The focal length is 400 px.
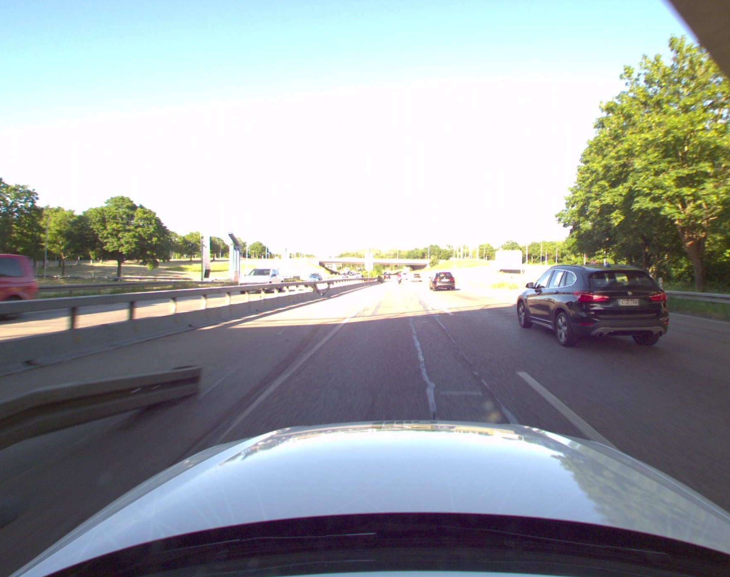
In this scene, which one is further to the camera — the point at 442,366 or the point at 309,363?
the point at 309,363

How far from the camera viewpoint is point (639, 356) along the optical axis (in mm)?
6638

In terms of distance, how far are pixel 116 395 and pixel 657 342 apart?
24.4 ft

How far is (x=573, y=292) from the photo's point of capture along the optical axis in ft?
23.7

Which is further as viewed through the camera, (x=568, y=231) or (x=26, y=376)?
(x=568, y=231)

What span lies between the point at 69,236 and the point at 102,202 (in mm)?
7278

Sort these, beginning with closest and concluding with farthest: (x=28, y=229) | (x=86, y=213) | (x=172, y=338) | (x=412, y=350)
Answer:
(x=412, y=350)
(x=172, y=338)
(x=28, y=229)
(x=86, y=213)

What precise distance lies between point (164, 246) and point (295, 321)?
2856 inches

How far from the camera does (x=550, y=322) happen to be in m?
8.40

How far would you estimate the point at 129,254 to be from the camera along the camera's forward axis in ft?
237

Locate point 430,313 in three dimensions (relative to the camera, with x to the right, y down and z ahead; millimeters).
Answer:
(2401, 867, 14400)

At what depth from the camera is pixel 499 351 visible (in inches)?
291

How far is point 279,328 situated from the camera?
1070cm

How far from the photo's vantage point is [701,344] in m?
7.57

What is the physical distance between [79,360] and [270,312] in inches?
303

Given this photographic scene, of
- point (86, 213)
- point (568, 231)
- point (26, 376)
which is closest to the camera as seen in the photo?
point (26, 376)

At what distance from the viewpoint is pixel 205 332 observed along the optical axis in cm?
970

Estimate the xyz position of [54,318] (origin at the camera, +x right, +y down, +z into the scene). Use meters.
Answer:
(-8.94, 0.82, 12.69)

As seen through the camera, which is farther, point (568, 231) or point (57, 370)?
point (568, 231)

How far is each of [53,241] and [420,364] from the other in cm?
8669

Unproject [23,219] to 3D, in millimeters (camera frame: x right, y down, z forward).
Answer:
(-44763, -9220, 57291)

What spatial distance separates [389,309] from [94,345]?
10729 millimetres

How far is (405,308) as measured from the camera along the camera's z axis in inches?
655
